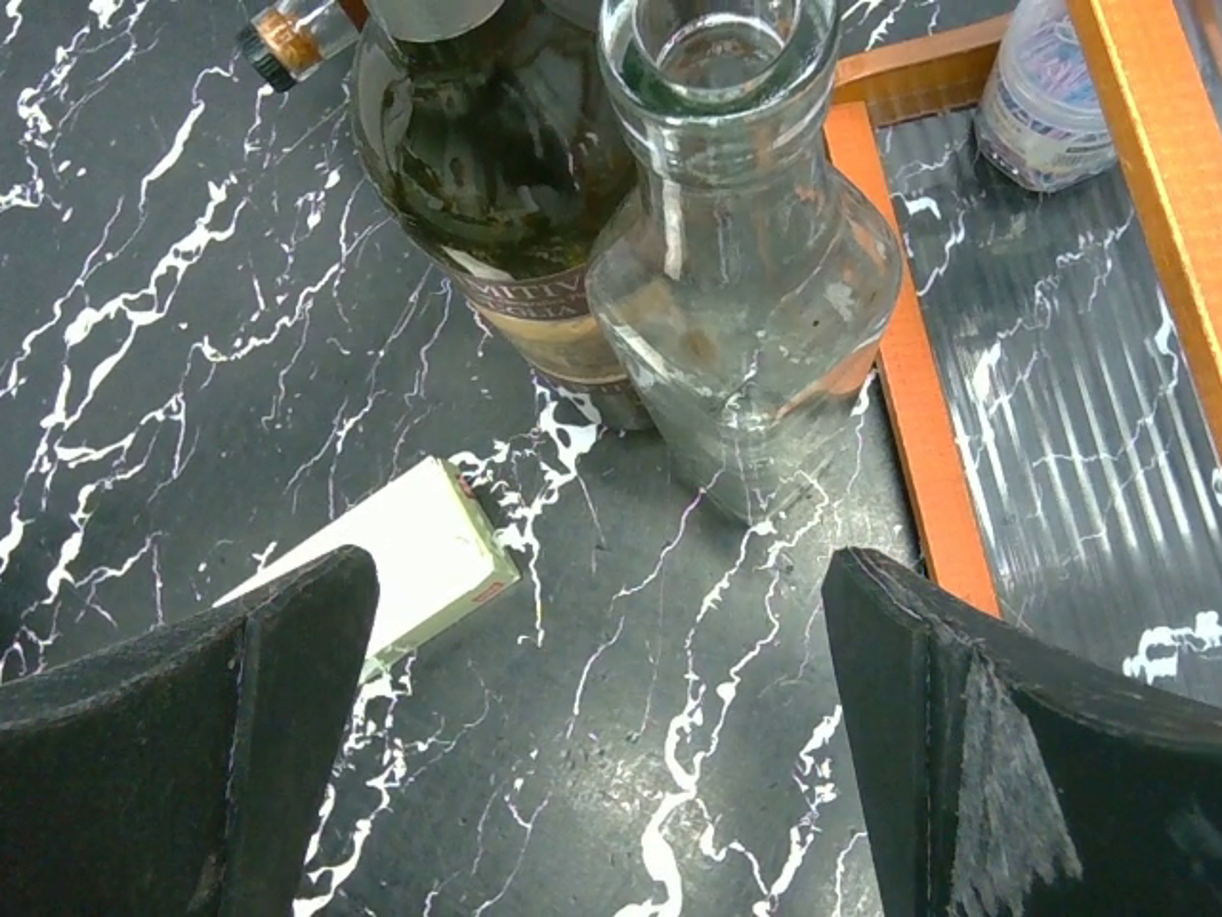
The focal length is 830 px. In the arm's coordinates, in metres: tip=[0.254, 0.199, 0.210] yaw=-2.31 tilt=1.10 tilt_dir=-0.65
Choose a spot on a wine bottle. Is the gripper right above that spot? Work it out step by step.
Wine bottle: pixel (489, 125)
Going straight down, the gripper lands at: (707, 612)
Gap right in the image ≈ -0.019 m
Gap up in the image ≈ 0.084 m
Image right, in the arm's axes = (cos(yaw), sin(yaw)) = (cos(-2.31), sin(-2.31)) = (-0.674, -0.739)
Image up, in the arm's axes = (-sin(yaw), cos(yaw)) = (0.739, -0.674)
Move = gap right × image right + gap up × image up = -0.019 × (-0.674, -0.739) + 0.084 × (0.739, -0.674) = (0.075, -0.043) m
New position = tip + move = (0.254, 0.199) + (0.075, -0.043) = (0.329, 0.156) m
Length of the move = √(0.075² + (-0.043)²) = 0.086 m
Lined up (within 0.02 m)? 0.086 ≥ 0.02, so no
